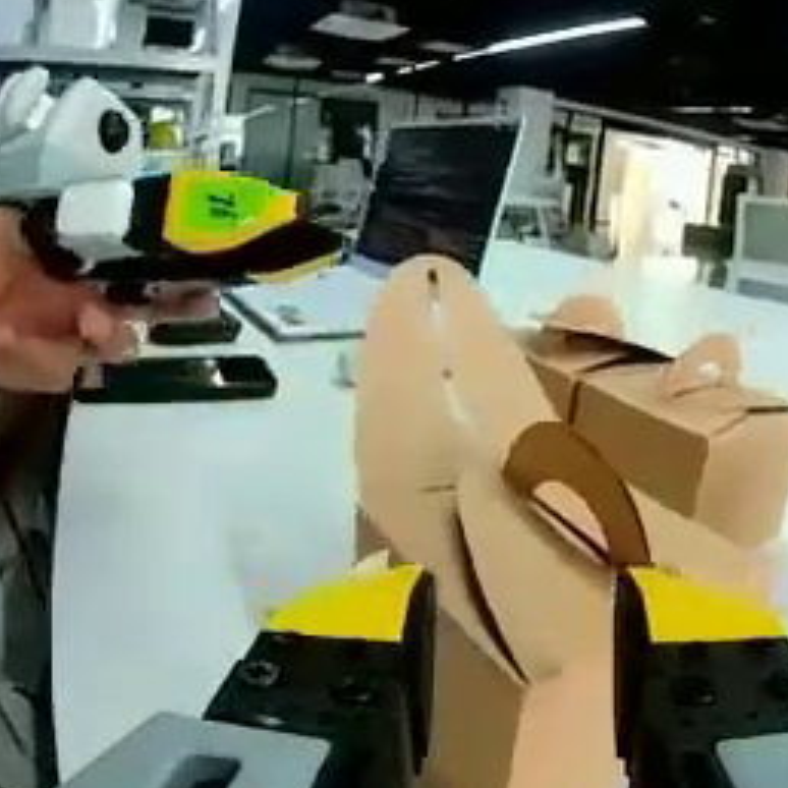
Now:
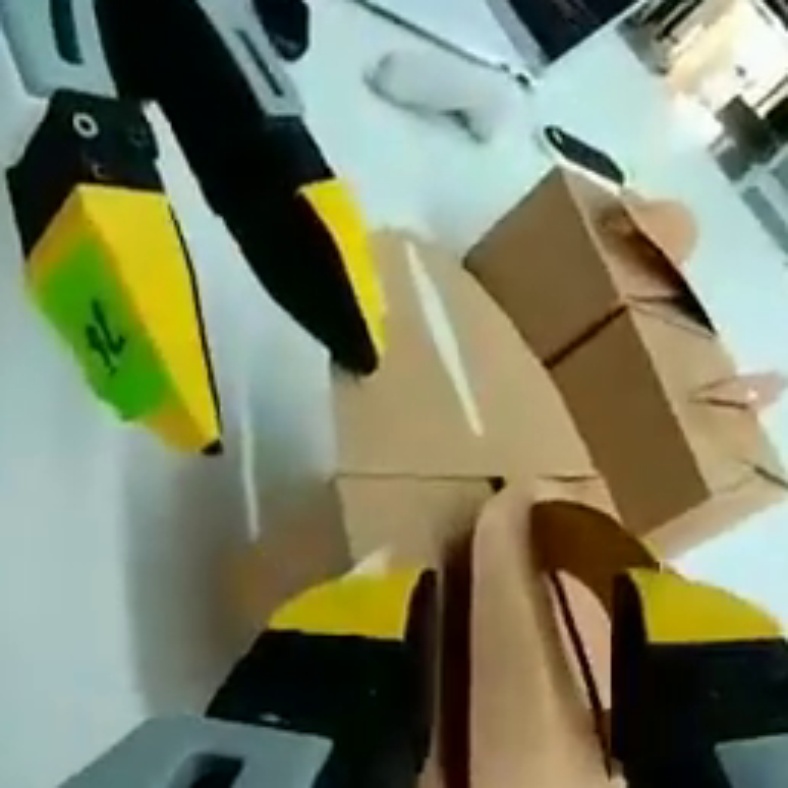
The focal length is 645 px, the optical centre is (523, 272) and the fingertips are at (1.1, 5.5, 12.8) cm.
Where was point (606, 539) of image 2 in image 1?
[589, 461]
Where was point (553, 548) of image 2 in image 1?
[534, 466]
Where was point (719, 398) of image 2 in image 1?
[688, 388]
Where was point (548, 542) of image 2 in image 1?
[528, 463]
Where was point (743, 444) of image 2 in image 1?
[724, 400]
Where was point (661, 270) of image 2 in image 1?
[601, 345]
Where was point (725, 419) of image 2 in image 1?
[703, 397]
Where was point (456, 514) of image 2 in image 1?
[460, 503]
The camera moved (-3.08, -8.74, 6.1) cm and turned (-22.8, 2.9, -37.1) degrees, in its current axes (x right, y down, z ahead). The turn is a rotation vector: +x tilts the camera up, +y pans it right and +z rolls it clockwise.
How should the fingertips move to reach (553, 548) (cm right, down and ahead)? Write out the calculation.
In image 1: (534, 466)
Lens distortion: large, but it mostly cancels out here
With the camera's turn undone = (534, 466) rotated by (22.8, -2.9, 37.1) degrees = (467, 179)
Parallax in y = 179 - 548 = -369 px
Pixels from centre = 179 - 272 = -93 px
Depth = (focal length * move down - pixels from centre * move ahead) / parallax = (645 * (-8.74) - (-93) * 6.1) / (-369) = (-5637.3 - (-567.3)) / (-369) = -5070 / (-369) = 13.7 cm
Right of the camera ~ 0.7 cm
Down from the camera ~ 6.3 cm
From the fingertips = (right, down, depth) - fingertips = (0.7, 6.3, 13.7) - (1.1, 5.5, 12.8) = (-0.4, 0.8, 0.9) cm
Is that point where the fingertips would close? maybe
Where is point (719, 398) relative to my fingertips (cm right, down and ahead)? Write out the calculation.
In image 1: (688, 388)
Lens distortion: small
With the camera's turn undone = (688, 388) rotated by (22.8, -2.9, 37.1) degrees = (632, 210)
Parallax in y = 210 - 398 = -188 px
Pixels from centre = 210 - 272 = -62 px
Depth = (focal length * move down - pixels from centre * move ahead) / parallax = (645 * (-8.74) - (-62) * 6.1) / (-188) = (-5637.3 - (-378.2)) / (-188) = -5259.1 / (-188) = 28.0 cm
Right of the camera ~ 8.9 cm
Down from the camera ~ 5.7 cm
From the fingertips = (right, down, depth) - fingertips = (8.9, 5.7, 28.0) - (1.1, 5.5, 12.8) = (7.8, 0.2, 15.2) cm
Is that point where the fingertips would close? no
